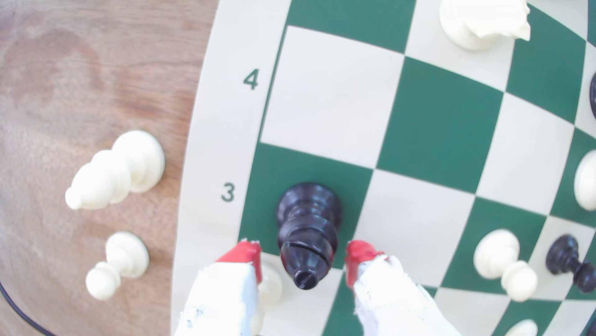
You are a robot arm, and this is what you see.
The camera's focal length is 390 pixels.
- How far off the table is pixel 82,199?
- 42 mm
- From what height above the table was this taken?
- 117 mm
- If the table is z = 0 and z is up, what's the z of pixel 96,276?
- 27 mm
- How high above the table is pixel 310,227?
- 20 mm
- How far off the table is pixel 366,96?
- 0 mm
